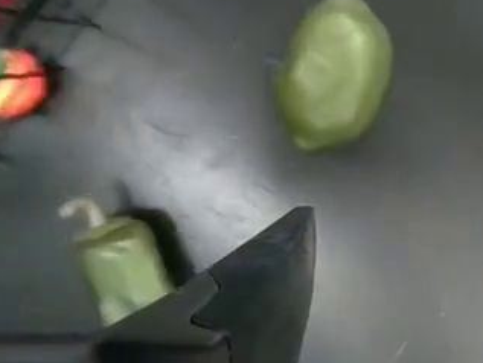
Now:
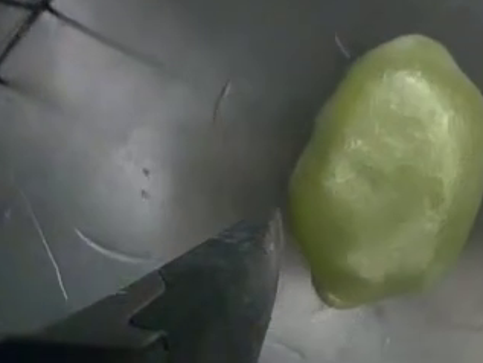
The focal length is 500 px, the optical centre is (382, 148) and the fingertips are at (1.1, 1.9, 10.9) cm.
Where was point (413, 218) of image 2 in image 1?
[343, 93]
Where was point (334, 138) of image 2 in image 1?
[298, 51]
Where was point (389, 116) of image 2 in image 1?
[327, 37]
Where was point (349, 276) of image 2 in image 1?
[308, 128]
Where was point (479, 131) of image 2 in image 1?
[381, 46]
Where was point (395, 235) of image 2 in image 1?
[333, 102]
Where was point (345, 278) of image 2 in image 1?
[306, 129]
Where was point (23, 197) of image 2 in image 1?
[109, 98]
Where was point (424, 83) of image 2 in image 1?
[350, 20]
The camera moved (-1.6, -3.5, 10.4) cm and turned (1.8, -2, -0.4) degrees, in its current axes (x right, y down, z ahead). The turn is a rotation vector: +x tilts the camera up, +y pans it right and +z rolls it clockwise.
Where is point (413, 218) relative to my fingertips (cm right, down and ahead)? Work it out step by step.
Match in image 1: (343, 93)
Lens distortion: small
With the camera's turn undone = (343, 93) rotated by (-1.8, 2, 0.4) degrees = (361, 109)
Disparity in y = 109 - 218 = -109 px
Pixels from centre = 109 - 148 = -39 px
Depth = (focal length * move down - pixels from centre * move ahead) / disparity = (500 * (-3.5) - (-39) * 10.4) / (-109) = (-1750 - (-405.6)) / (-109) = -1344.4 / (-109) = 12.3 cm
Right of the camera = (x - centre x) * depth / focal length = (413 - 382) * 12.3 / 500 = 0.8 cm
Down from the camera = (y - centre y) * depth / focal length = (218 - 148) * 12.3 / 500 = 1.7 cm
From the fingertips = (right, down, depth) - fingertips = (0.8, 1.7, 12.3) - (1.1, 1.9, 10.9) = (-0.3, -0.2, 1.4) cm
Between the fingers? maybe
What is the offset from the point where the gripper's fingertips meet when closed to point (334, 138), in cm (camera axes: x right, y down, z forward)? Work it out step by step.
Match in image 1: (298, 51)
Lens distortion: small
With the camera's turn undone = (298, 51) rotated by (-1.8, 2, 0.4) degrees = (317, 67)
Disparity in y = 67 - 138 = -71 px
Pixels from centre = 67 - 148 = -81 px
Depth = (focal length * move down - pixels from centre * move ahead) / disparity = (500 * (-3.5) - (-81) * 10.4) / (-71) = (-1750 - (-842.4)) / (-71) = -907.6 / (-71) = 12.8 cm
Right of the camera = (x - centre x) * depth / focal length = (334 - 382) * 12.8 / 500 = -1.2 cm
Down from the camera = (y - centre y) * depth / focal length = (138 - 148) * 12.8 / 500 = -0.3 cm
From the fingertips = (right, down, depth) - fingertips = (-1.2, -0.3, 12.8) - (1.1, 1.9, 10.9) = (-2.3, -2.2, 1.9) cm
Between the fingers? no
